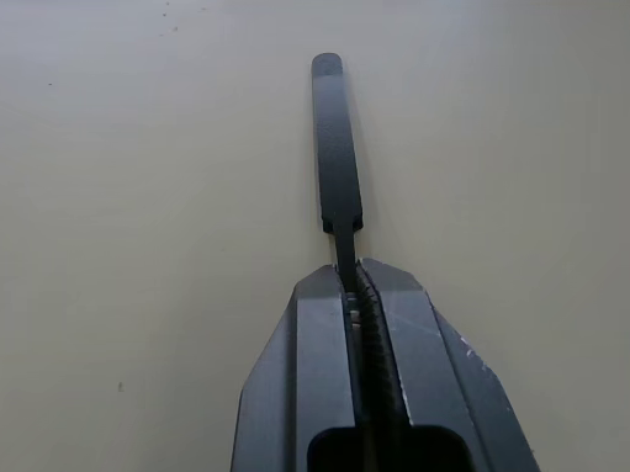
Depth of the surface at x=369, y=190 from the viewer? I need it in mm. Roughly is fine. 119
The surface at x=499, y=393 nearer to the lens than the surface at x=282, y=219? yes
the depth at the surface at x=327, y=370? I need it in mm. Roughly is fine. 66
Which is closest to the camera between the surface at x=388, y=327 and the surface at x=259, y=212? surface at x=388, y=327
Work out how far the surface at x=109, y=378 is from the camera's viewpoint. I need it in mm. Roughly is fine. 91
